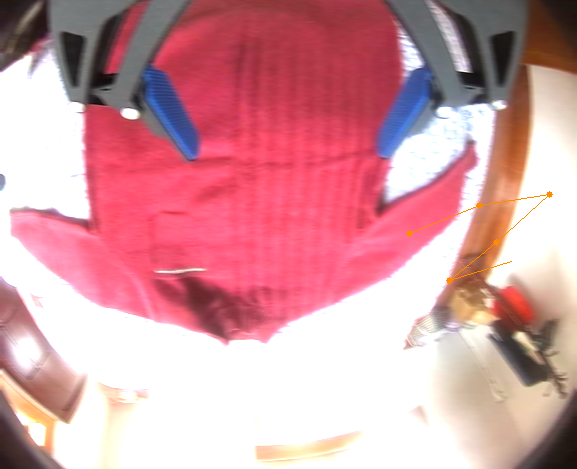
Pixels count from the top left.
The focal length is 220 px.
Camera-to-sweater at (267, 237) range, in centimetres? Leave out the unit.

31.7

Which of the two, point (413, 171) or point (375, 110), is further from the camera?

point (413, 171)

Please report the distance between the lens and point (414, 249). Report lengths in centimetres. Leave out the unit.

37.3

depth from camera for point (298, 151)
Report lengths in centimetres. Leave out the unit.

26.6

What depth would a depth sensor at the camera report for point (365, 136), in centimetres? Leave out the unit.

26.4

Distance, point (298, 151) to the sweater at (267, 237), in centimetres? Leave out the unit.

12.9

